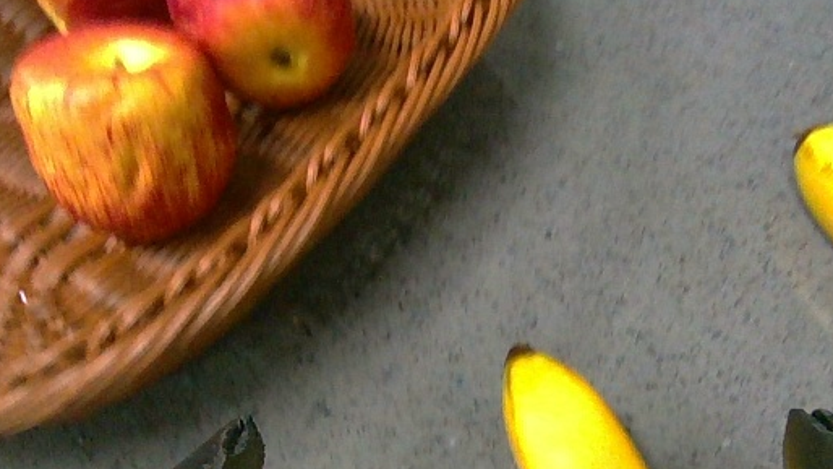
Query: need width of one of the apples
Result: Approximately 2.5 inches.
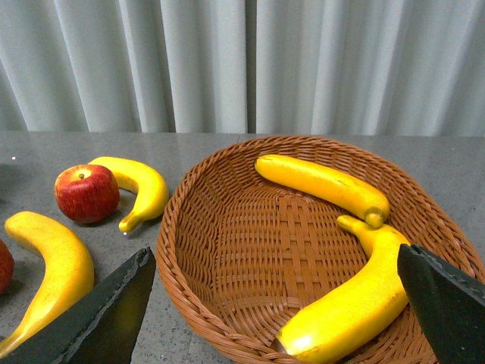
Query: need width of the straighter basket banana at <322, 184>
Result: Approximately 1.6 inches.
